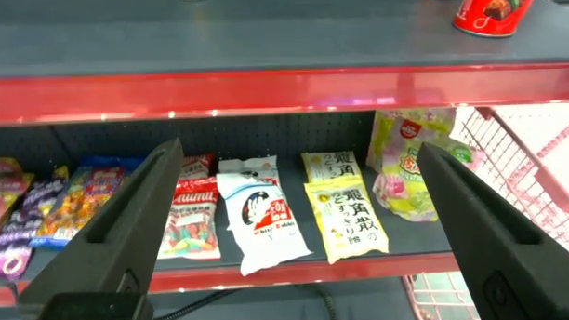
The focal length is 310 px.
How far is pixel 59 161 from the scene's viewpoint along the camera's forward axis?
676 millimetres

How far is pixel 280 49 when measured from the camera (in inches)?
11.49

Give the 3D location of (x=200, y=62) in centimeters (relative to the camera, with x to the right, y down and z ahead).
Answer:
(-7.4, -8.6, 27.1)

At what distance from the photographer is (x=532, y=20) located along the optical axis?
0.368 meters

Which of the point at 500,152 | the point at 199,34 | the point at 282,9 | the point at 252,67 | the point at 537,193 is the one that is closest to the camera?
the point at 252,67

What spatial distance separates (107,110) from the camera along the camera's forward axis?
27.0cm

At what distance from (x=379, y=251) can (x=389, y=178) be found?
0.464ft

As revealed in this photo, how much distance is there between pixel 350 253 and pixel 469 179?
1.571 ft

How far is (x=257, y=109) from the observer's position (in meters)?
0.280

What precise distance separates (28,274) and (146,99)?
48.0cm

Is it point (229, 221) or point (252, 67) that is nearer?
point (252, 67)

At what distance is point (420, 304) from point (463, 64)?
2.567ft

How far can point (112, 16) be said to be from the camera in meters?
0.369

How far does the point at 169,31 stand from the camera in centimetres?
33.1

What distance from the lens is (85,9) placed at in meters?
0.387

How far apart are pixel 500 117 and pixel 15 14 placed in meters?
0.741

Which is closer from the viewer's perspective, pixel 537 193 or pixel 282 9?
pixel 282 9

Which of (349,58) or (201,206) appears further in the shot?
(201,206)

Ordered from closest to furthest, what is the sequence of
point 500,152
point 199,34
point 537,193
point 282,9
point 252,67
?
point 252,67, point 199,34, point 282,9, point 537,193, point 500,152

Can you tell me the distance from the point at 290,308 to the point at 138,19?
2.524 feet

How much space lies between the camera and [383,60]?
11.08 inches

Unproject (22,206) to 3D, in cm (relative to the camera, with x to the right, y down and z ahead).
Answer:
(-54.7, 9.6, 62.9)

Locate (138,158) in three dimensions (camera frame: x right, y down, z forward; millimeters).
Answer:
(-327, -3, 680)
